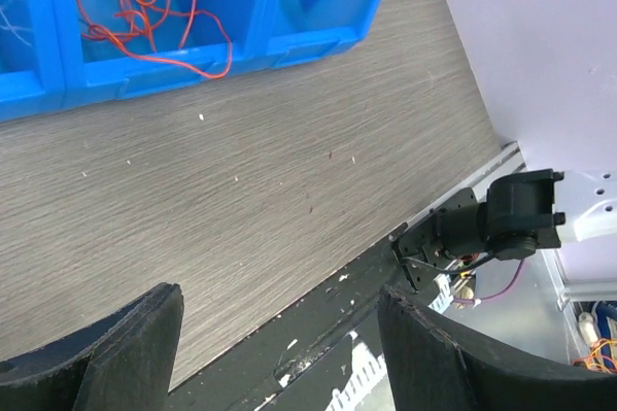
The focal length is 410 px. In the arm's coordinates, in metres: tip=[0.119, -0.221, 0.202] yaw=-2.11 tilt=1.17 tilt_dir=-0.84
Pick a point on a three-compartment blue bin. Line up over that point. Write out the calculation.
Three-compartment blue bin: pixel (45, 69)
Going straight down, the gripper lands at: (136, 314)
Error right in the image ≈ -0.078 m
Error up in the image ≈ 0.133 m
Image right, in the arm's axes = (cos(yaw), sin(yaw)) = (cos(-2.11), sin(-2.11)) = (-0.513, -0.858)
Image up, in the arm's axes = (-sin(yaw), cos(yaw)) = (0.858, -0.513)
Move = error right × image right + error up × image up = -0.078 × (-0.513, -0.858) + 0.133 × (0.858, -0.513) = (0.154, -0.001) m
Goal = tip + move = (0.119, -0.221) + (0.154, -0.001) = (0.273, -0.222) m
Length of the move = √(0.154² + (-0.001)²) = 0.154 m
Lined up to begin with (within 0.02 m)? 0.154 ≥ 0.02, so no
